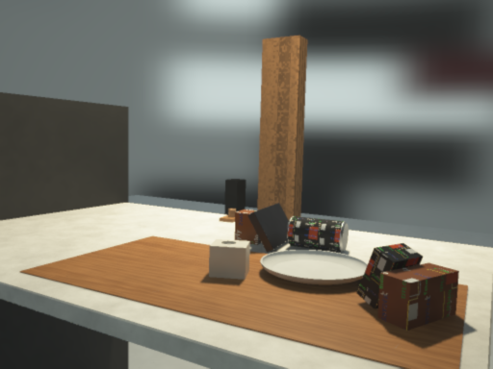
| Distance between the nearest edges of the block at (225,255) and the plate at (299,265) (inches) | 0.8 |
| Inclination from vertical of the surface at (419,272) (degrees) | 90 |
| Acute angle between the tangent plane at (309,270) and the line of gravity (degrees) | 90 |
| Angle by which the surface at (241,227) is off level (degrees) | 90 |
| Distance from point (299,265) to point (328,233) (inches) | 5.7 |
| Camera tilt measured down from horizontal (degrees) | 6 |
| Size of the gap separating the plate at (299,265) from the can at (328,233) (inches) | 2.5 |
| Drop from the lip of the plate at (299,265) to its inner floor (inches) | 0.6 |
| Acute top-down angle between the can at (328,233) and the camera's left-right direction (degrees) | 25 |
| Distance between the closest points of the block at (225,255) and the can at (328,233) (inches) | 7.7 |
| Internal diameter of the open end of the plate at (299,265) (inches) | 7.2 |
